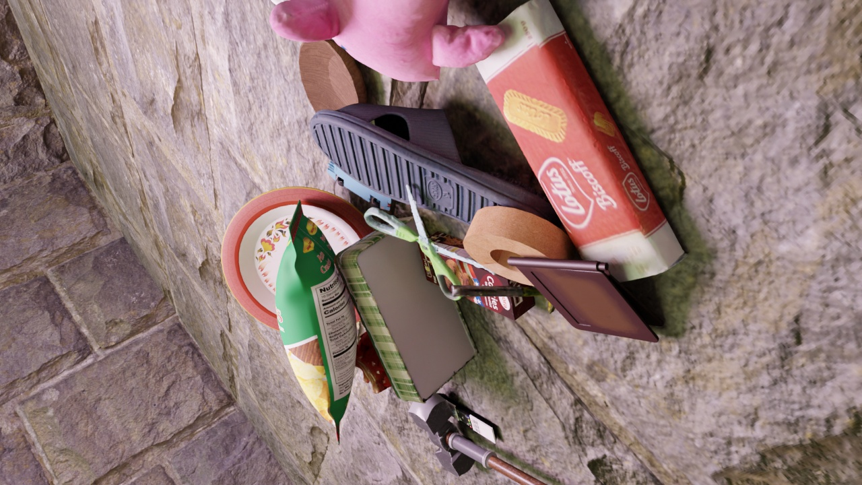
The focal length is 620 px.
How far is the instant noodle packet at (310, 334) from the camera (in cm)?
75.5
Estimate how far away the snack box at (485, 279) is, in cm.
67.4
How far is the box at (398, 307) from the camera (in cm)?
74.2
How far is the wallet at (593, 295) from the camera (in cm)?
51.0
